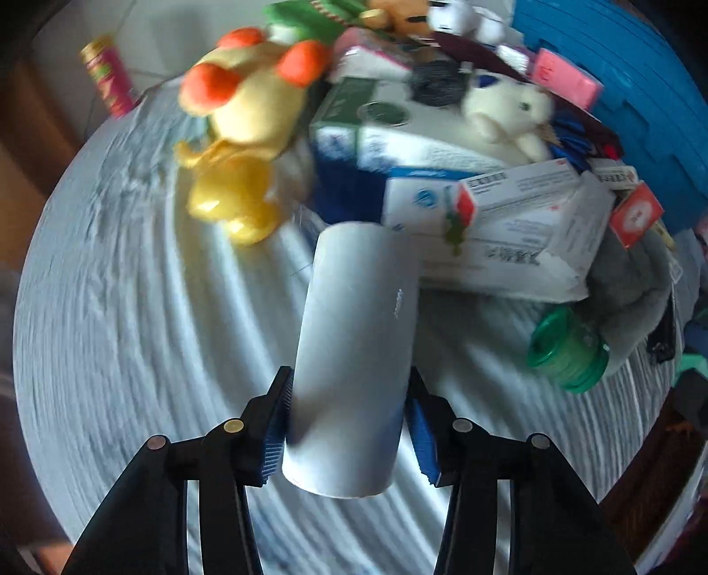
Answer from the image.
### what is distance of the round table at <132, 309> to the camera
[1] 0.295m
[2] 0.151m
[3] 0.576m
2

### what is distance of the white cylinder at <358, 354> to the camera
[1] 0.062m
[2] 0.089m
2

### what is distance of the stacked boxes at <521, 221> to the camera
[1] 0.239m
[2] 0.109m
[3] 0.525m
2

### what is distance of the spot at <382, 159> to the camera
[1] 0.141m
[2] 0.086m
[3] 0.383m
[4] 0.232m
1

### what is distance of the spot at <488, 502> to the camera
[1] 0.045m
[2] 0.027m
1

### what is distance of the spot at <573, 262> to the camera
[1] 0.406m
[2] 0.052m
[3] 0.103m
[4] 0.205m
3

